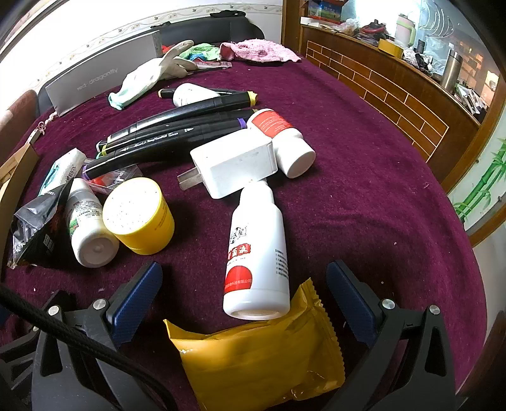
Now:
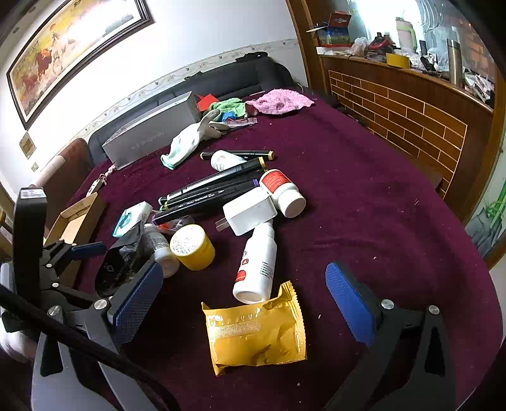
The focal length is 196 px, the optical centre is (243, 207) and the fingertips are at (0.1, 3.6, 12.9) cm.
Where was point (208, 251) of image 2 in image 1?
[165, 224]
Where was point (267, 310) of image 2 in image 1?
[293, 334]
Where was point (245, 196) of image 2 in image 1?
[228, 139]
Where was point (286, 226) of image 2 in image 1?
[284, 189]
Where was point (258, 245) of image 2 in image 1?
[260, 220]
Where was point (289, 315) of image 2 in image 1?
[321, 335]
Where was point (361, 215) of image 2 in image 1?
[375, 188]
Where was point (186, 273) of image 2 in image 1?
[127, 260]
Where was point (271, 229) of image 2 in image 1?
[271, 192]
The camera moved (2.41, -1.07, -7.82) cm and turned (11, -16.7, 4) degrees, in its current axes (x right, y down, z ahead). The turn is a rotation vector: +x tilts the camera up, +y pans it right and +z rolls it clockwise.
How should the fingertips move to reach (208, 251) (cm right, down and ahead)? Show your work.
In image 1: (165, 224)
Lens distortion: small
Without the rotation = (165, 224) rotated by (-11, 16.7, -4) degrees = (227, 264)
Shift in x = 227 - 208 = 19 px
Pixels from centre = 227 - 243 = -16 px
Depth = (focal length × move right - pixels from centre × move ahead) / shift = (196 × 2.41 - (-16) × (-7.82)) / 19 = (472.36 - 125.12) / 19 = 347.24 / 19 = 18.3 cm
Right of the camera ≈ -3.4 cm
Down from the camera ≈ 4.2 cm
From the fingertips = (right, down, depth) - fingertips = (-3.4, 4.2, 18.3) - (0.1, 3.6, 12.9) = (-3.5, 0.6, 5.4) cm
Between the fingers? no
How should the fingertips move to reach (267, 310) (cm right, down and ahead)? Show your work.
In image 1: (293, 334)
Lens distortion: large, but it has little effect on this depth
Without the rotation = (293, 334) rotated by (-11, 16.7, -4) degrees = (392, 416)
Shift in x = 392 - 267 = 125 px
Pixels from centre = 392 - 243 = 149 px
Depth = (focal length × move right - pixels from centre × move ahead) / shift = (196 × 2.41 - 149 × (-7.82)) / 125 = (472.36 - (-1165.18)) / 125 = 1637.54 / 125 = 13.1 cm
Right of the camera ≈ 1.8 cm
Down from the camera ≈ 7.7 cm
From the fingertips = (right, down, depth) - fingertips = (1.8, 7.7, 13.1) - (0.1, 3.6, 12.9) = (1.7, 4.1, 0.2) cm
Between the fingers? no
